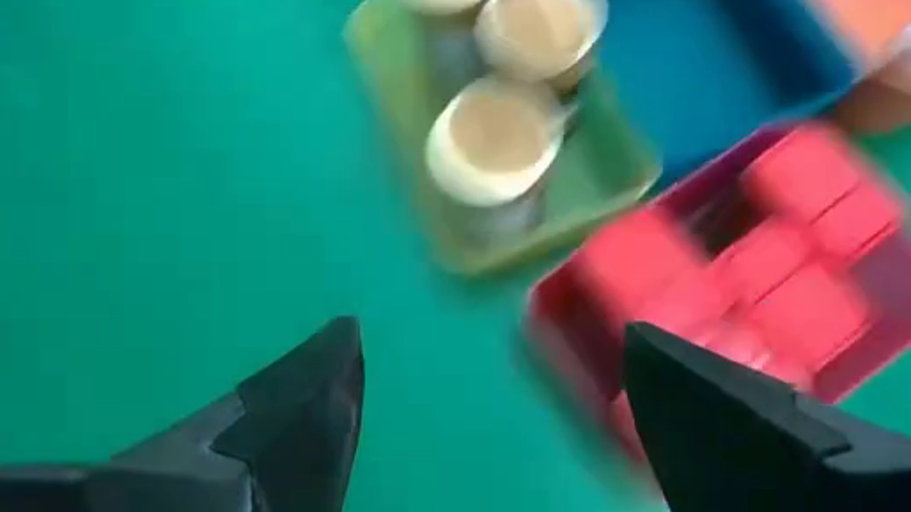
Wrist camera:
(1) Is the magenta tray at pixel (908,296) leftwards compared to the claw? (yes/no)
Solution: no
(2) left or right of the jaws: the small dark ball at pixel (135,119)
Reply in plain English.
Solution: I can't find the small dark ball in this picture.
